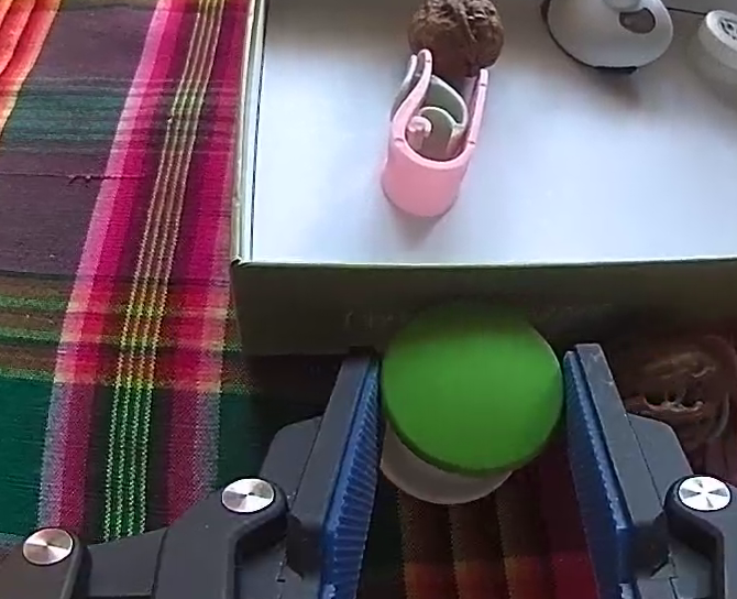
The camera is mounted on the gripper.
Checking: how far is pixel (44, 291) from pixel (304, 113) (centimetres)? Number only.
8.5

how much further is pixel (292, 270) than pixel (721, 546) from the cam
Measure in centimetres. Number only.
4.8

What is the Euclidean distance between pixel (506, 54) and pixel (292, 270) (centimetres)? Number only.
13.0

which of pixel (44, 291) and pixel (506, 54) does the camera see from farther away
pixel (506, 54)

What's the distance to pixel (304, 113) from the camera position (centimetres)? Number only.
18.3

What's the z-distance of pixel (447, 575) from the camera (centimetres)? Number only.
12.9

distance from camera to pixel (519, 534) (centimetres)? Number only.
13.4

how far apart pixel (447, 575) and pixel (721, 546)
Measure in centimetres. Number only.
7.0

